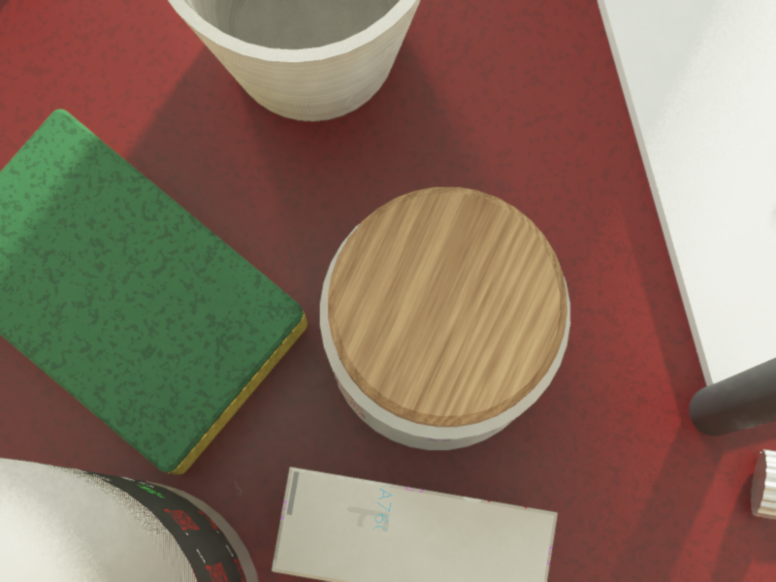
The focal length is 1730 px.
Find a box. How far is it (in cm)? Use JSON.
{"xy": [405, 534], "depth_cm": 42.3}
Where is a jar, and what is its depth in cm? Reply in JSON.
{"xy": [444, 317], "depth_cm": 42.0}
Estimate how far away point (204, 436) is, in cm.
48.7
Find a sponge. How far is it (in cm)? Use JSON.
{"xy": [131, 296], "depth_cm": 48.5}
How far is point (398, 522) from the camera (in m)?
0.423
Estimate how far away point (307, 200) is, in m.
0.520
